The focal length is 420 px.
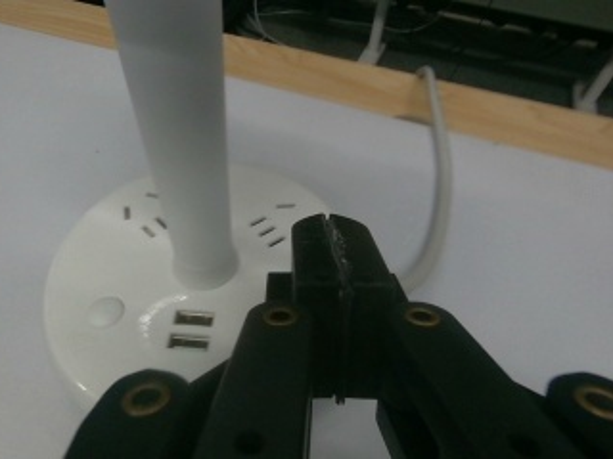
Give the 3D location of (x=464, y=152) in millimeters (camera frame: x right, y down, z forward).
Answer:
(98, -48, 263)

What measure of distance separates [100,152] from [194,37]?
0.18 metres

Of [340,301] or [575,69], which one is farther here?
[575,69]

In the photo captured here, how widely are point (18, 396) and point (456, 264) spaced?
0.19 meters

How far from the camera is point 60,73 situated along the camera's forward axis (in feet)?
0.92

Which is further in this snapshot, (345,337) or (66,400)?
(66,400)

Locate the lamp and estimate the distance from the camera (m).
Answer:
(167, 278), 0.149 m

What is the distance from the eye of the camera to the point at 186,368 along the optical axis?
13.0 cm

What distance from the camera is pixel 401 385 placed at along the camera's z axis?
0.07 metres

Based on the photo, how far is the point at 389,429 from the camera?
73mm

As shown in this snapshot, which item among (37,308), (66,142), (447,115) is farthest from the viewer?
(447,115)

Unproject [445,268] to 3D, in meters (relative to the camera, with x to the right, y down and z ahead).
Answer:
(0.066, 0.019, 0.202)

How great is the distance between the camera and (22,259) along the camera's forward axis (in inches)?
7.17

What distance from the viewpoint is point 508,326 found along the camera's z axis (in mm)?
185

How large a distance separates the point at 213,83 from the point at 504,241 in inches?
6.99

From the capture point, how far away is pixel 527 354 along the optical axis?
177 mm

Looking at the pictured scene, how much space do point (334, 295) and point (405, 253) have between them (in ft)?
0.45

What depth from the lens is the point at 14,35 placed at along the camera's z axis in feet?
1.01
